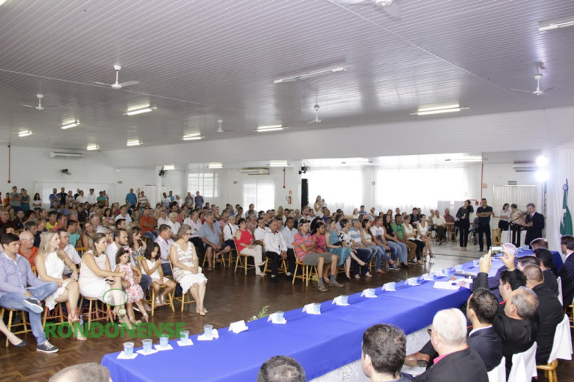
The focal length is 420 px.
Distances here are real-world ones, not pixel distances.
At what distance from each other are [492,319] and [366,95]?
5952mm

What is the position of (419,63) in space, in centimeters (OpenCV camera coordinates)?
(190, -184, 603)

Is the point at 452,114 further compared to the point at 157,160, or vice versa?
the point at 157,160

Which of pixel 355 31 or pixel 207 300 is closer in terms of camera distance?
pixel 355 31

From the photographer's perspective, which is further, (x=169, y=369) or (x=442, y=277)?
(x=442, y=277)

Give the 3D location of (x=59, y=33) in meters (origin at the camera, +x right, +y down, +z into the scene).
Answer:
(-2.68, -1.86, 4.93)

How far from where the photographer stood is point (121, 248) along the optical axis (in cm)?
505

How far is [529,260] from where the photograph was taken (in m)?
4.15

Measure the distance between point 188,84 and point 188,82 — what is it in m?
0.14

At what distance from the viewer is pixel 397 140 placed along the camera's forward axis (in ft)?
35.9

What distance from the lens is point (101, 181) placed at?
19500 millimetres

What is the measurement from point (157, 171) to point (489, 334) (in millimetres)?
18378

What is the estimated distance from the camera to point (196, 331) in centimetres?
475

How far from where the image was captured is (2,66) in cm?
624

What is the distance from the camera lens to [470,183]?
587 inches

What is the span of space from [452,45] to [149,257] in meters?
4.73

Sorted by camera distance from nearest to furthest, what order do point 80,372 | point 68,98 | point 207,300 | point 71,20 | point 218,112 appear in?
1. point 80,372
2. point 71,20
3. point 207,300
4. point 68,98
5. point 218,112

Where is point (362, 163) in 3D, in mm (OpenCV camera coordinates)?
(2814, -1029, 15633)

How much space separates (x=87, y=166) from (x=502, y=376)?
19515 millimetres

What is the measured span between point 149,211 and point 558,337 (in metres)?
8.76

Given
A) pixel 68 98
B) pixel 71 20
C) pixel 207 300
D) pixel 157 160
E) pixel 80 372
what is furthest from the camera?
pixel 157 160

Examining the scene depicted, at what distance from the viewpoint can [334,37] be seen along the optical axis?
502cm

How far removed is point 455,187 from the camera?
1526cm
